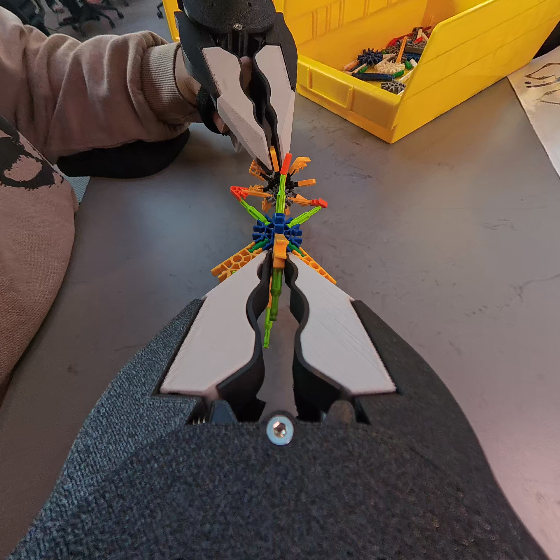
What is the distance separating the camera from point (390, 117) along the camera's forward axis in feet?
0.782

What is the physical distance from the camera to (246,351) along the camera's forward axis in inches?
2.94

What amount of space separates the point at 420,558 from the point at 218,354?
2.32 inches

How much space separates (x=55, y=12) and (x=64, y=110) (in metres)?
5.390

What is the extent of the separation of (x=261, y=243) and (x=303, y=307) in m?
0.082

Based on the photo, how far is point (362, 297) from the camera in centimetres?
19.0

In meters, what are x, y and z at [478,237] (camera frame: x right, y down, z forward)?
(0.172, -0.037, 0.204)

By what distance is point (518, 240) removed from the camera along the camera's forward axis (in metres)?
0.198

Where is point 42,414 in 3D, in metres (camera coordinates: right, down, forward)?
(-0.175, 0.098, 0.172)

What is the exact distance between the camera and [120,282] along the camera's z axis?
0.224 meters

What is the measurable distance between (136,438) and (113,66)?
35.2 cm

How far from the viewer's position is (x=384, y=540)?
3.8 cm

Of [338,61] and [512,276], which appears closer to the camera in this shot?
[512,276]

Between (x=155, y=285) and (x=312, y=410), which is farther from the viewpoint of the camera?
(x=155, y=285)

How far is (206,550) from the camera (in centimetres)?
3.7

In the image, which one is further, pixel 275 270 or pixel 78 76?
pixel 78 76

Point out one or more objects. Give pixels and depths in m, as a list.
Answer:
- grey table (424,257): 0.201 m

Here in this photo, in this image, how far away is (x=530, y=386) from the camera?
148 mm
